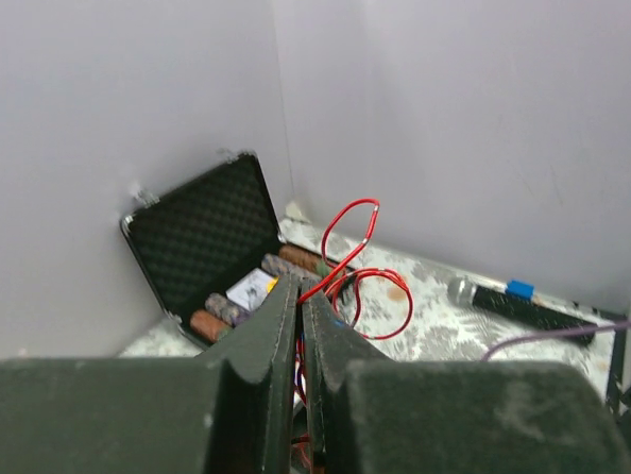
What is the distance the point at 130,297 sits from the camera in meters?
0.728

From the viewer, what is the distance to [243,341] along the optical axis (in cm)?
8.7

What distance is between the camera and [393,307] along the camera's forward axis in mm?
773

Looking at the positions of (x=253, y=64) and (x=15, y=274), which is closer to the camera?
(x=15, y=274)

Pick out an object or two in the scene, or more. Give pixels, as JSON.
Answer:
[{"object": "red cable", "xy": [369, 227]}]

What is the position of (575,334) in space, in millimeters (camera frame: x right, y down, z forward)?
(411, 154, 665)

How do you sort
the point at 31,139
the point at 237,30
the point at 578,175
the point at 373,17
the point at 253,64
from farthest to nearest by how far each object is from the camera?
the point at 253,64
the point at 237,30
the point at 373,17
the point at 578,175
the point at 31,139

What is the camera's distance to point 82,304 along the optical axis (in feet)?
2.146

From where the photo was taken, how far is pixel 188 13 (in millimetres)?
678

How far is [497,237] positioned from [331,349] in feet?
2.605

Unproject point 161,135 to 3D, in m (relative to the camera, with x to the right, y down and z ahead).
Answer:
(-0.261, -0.172, 0.699)

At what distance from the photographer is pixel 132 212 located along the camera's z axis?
667 mm

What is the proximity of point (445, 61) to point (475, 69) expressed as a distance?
0.051 metres

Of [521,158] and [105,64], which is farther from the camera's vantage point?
[521,158]

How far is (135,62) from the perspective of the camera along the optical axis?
625mm

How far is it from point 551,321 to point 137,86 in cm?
76.1

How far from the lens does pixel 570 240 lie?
28.54 inches

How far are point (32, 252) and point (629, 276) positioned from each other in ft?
3.071
